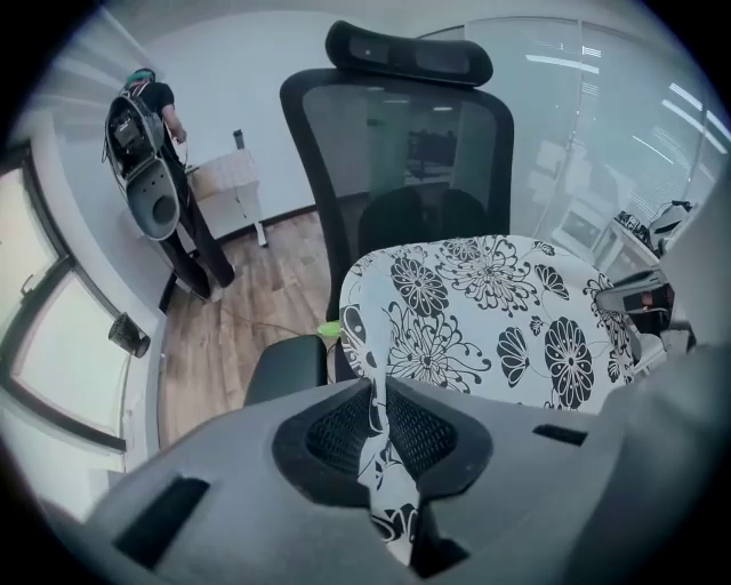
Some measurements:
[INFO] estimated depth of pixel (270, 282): 1.157m.
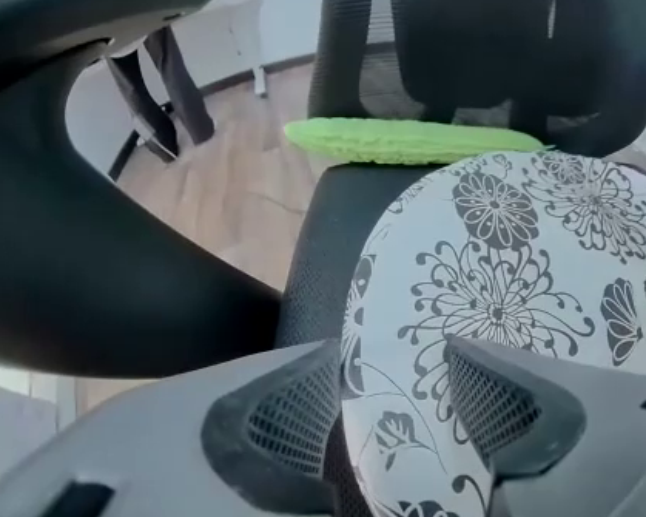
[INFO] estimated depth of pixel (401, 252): 0.141m.
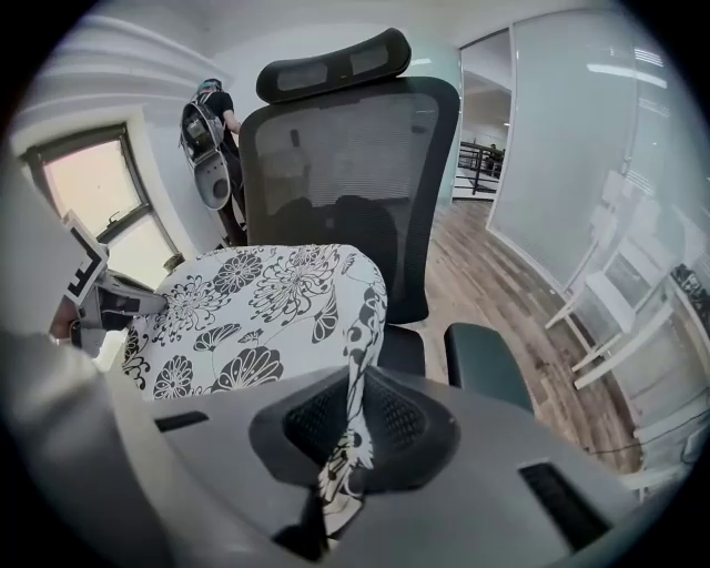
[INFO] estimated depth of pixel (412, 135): 0.236m.
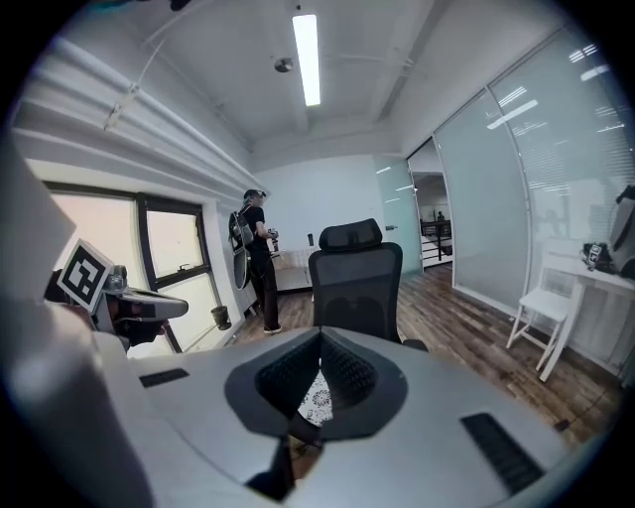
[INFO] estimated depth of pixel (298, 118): 2.101m.
